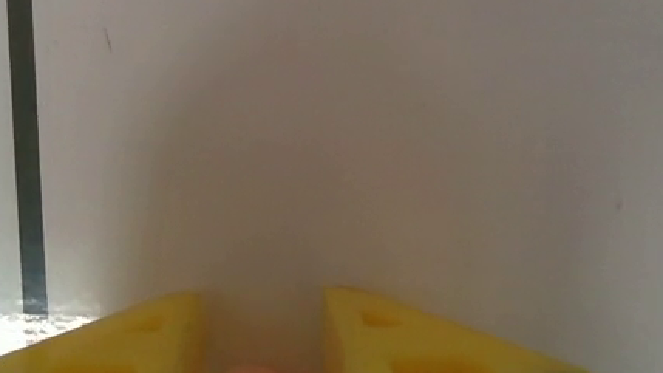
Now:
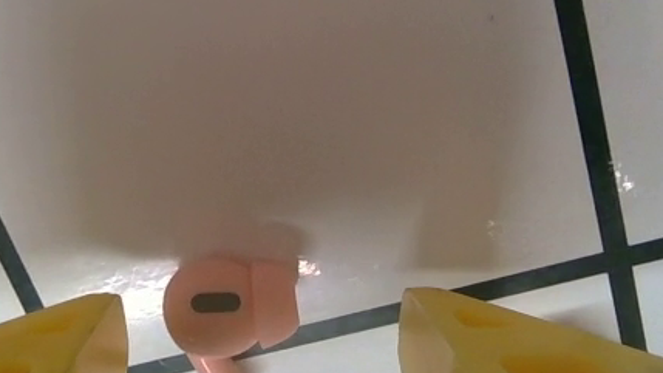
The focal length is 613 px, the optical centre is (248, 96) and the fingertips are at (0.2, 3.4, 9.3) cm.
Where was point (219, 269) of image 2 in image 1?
out of view
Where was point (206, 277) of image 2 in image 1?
out of view
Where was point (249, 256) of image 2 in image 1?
[300, 372]
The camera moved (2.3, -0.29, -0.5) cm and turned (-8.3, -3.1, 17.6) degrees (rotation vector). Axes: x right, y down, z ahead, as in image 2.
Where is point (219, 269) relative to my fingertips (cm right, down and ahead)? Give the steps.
Same point in image 1: out of view, so can't triangulate
Estimated depth ≈ 10.4 cm
Right of the camera = (x - centre x) · depth / focal length = (219 - 248) · 10.4 / 613 = -0.5 cm
Down from the camera = (y - centre y) · depth / focal length = (269 - 96) · 10.4 / 613 = 2.9 cm
From the fingertips = (right, down, depth) - fingertips = (-0.5, 2.9, 10.4) - (0.2, 3.4, 9.3) = (-0.7, -0.5, 1.1) cm
Between the fingers? maybe
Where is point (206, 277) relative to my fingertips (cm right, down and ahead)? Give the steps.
Same point in image 1: out of view, so can't triangulate
Estimated depth ≈ 10.3 cm
Right of the camera = (x - centre x) · depth / focal length = (206 - 248) · 10.3 / 613 = -0.7 cm
Down from the camera = (y - centre y) · depth / focal length = (277 - 96) · 10.3 / 613 = 3.0 cm
From the fingertips = (right, down, depth) - fingertips = (-0.7, 3.0, 10.3) - (0.2, 3.4, 9.3) = (-0.9, -0.4, 1.0) cm
Between the fingers? maybe
